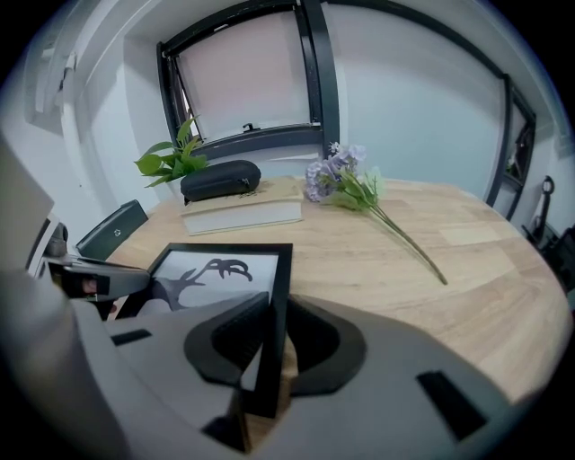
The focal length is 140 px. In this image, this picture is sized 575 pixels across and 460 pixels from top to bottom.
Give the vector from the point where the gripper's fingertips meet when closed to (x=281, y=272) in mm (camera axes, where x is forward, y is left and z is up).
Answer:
(22, -8, 11)

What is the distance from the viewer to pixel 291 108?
2.145ft

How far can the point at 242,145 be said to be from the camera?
2.222ft

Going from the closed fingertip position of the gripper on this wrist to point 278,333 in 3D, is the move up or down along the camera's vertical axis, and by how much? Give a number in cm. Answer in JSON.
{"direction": "down", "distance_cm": 3.4}

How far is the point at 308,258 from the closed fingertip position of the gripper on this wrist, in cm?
6.8

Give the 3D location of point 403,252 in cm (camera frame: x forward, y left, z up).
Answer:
(13.8, -15.8, -2.9)

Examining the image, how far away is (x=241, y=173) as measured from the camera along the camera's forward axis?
0.21m

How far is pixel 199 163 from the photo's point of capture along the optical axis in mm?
267

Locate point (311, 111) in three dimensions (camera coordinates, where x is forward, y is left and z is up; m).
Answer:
(0.639, -0.178, 0.691)

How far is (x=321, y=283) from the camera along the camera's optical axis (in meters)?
0.13

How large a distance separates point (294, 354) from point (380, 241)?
170 millimetres

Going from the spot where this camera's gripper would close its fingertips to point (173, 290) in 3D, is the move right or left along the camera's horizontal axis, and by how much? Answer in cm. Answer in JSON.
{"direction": "left", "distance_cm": 12.0}

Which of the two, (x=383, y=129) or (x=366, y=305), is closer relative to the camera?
(x=366, y=305)

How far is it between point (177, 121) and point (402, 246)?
1.15 meters

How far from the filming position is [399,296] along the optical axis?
0.322 ft

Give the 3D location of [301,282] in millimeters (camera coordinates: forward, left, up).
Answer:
(132, -21, -54)

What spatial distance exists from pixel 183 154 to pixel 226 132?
763 millimetres

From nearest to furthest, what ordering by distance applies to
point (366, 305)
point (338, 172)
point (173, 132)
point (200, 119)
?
point (366, 305) → point (338, 172) → point (173, 132) → point (200, 119)

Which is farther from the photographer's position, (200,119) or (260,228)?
(200,119)

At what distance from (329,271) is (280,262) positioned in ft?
0.18

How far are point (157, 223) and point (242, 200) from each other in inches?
12.62

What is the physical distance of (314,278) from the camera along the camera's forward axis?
13.4cm

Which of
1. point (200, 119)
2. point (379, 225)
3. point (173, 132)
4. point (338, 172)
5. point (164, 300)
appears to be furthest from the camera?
point (200, 119)

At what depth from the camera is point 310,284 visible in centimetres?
12.9

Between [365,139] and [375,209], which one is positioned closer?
[375,209]

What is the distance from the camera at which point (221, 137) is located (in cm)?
81.3

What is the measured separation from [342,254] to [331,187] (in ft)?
0.47
